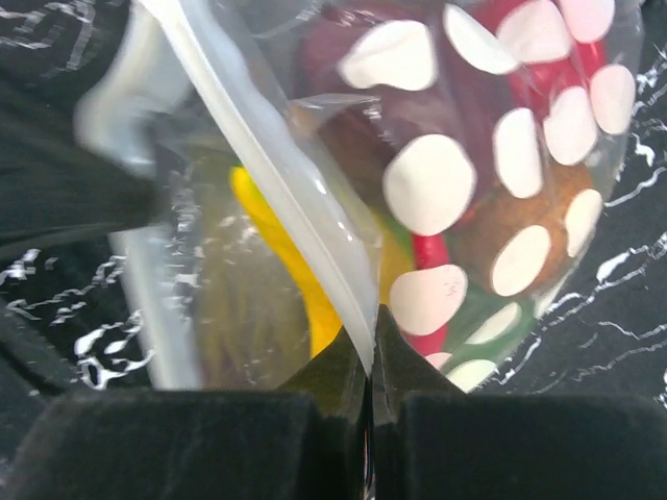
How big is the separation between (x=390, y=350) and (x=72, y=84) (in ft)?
0.92

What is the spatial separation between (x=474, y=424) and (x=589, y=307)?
12.56 inches

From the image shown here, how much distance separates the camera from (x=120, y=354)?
0.33 m

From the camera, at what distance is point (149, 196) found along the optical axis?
0.14 meters

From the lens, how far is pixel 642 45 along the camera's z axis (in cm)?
26.2

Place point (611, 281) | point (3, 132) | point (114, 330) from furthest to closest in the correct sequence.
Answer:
point (114, 330), point (611, 281), point (3, 132)

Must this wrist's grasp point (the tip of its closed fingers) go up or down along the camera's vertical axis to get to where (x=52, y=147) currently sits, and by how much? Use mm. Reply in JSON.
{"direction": "up", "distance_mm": 47}

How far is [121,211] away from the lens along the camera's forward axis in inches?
5.28

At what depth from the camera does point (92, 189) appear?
129mm

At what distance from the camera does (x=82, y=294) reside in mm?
319

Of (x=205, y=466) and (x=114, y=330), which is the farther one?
(x=114, y=330)

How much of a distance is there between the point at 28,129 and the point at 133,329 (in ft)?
0.75

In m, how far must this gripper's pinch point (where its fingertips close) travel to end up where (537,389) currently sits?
0.23

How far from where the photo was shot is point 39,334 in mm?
329

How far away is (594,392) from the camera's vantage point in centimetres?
31.4

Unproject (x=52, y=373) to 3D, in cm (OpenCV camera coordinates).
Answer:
(-19.8, 8.8, 33.6)

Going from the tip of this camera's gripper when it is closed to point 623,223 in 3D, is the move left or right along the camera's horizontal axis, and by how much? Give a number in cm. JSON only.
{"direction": "right", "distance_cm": 18.3}

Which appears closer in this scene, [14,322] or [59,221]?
[59,221]

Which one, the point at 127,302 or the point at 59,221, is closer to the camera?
the point at 59,221

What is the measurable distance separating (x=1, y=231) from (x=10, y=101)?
33mm

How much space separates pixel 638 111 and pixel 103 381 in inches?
15.94

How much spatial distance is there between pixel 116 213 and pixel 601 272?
29.5 cm

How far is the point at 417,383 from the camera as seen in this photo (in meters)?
0.08

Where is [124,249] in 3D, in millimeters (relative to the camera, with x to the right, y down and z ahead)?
(-136, 0, 310)

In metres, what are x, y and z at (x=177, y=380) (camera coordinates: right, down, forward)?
(-0.108, 0.092, 0.327)

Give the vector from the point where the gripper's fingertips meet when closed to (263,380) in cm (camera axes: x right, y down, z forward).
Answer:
(-6.1, 7.2, 17.5)

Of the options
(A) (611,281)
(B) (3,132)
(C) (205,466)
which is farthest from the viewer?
(A) (611,281)
